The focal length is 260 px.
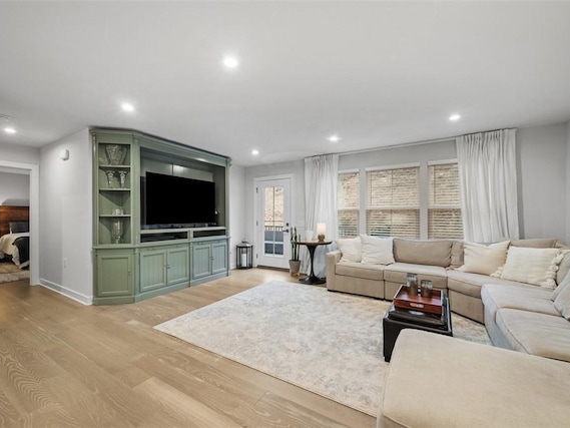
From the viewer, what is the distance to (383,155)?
486 cm

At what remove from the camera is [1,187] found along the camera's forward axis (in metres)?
6.56

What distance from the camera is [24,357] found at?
7.08ft

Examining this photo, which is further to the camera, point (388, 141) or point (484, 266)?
point (388, 141)

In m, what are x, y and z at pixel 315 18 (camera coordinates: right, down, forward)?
(0.19, -1.25, 1.66)

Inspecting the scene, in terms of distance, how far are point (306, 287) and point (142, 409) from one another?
3.17 metres

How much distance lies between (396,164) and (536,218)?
2026 mm

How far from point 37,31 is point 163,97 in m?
1.08

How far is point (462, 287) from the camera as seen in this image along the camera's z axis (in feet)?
10.6

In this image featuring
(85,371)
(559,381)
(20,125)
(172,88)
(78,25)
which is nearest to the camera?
(559,381)

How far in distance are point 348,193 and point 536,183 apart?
2693 mm

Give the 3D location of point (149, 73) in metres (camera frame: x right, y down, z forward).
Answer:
(-1.20, -1.23, 2.22)

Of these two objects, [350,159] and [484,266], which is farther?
[350,159]

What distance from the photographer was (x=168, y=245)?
13.6 ft

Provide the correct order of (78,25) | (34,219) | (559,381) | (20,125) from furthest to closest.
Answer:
(34,219) → (20,125) → (78,25) → (559,381)

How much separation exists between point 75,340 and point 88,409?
120 cm

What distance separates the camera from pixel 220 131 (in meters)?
3.81

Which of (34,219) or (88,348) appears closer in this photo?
(88,348)

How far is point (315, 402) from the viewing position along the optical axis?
173 centimetres

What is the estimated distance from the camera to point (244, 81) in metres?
2.38

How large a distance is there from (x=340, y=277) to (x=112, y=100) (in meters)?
3.81

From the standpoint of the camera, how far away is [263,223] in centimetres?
624

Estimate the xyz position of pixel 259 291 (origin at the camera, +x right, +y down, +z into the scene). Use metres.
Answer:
(-0.42, 1.25, 4.18)
